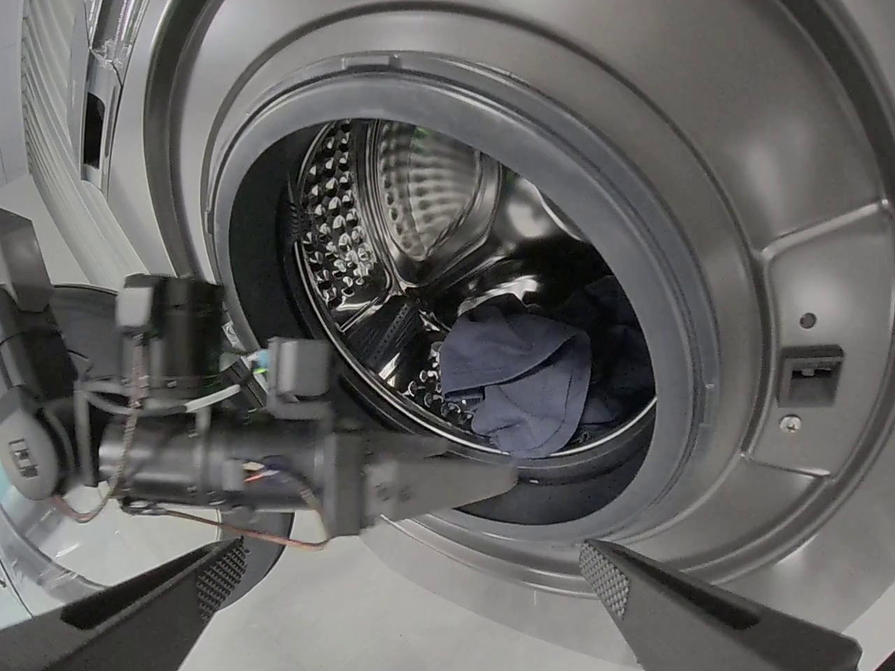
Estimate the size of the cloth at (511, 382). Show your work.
Physical span ≈ 12.1 cm
Edge pixels: (486, 436), (544, 316)
Span in pixels = √((544 - 486)² + (436 - 316)²) = 133 px
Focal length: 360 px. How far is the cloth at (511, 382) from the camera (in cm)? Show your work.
Depth = focal length · physical span / span in pixels = 360 · 12.1 / 133 = 32.8 cm
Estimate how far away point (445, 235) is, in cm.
46.1
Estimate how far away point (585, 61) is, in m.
0.072
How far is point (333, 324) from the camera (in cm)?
38.1
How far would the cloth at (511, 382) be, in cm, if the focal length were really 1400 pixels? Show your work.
Depth = focal length · physical span / span in pixels = 1400 · 12.1 / 133 = 127.4 cm
